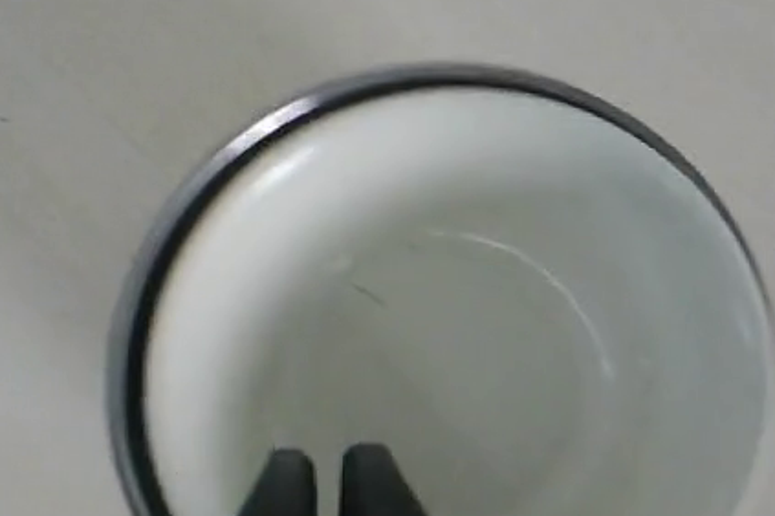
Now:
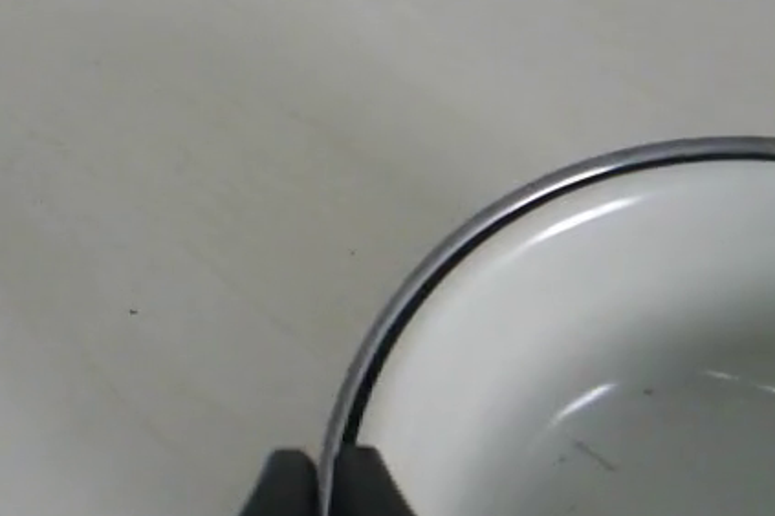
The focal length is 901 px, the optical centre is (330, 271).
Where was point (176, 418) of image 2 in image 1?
[48, 217]
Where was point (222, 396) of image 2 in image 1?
[86, 201]
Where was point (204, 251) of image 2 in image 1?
[75, 71]
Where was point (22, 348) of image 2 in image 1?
out of view
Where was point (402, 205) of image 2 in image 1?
[252, 41]
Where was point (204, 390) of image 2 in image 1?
[71, 195]
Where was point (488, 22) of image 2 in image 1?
out of view
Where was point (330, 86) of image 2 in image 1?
out of view
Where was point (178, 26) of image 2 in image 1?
out of view
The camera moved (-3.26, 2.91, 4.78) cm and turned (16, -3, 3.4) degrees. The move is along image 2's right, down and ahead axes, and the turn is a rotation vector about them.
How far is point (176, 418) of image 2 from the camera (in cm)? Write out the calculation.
In image 1: (48, 217)
Lens distortion: small
With the camera's turn undone = (48, 217) rotated by (-16, 3, -3.4) degrees = (98, 487)
Shift in x = 98 - 176 = -78 px
Pixels from centre = 98 - 330 = -232 px
Depth = (focal length * move right - pixels from centre * move ahead) / shift = (901 * (-3.26) - (-232) * 4.78) / (-78) = (-2937.26 - (-1108.96)) / (-78) = -1828.3 / (-78) = 23.4 cm
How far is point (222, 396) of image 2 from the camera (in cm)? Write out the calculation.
In image 1: (86, 201)
Lens distortion: small
With the camera's turn undone = (86, 201) rotated by (-16, 3, -3.4) degrees = (136, 468)
Shift in x = 136 - 222 = -86 px
Pixels from centre = 136 - 330 = -194 px
Depth = (focal length * move right - pixels from centre * move ahead) / shift = (901 * (-3.26) - (-194) * 4.78) / (-86) = (-2937.26 - (-927.32)) / (-86) = -2009.94 / (-86) = 23.4 cm
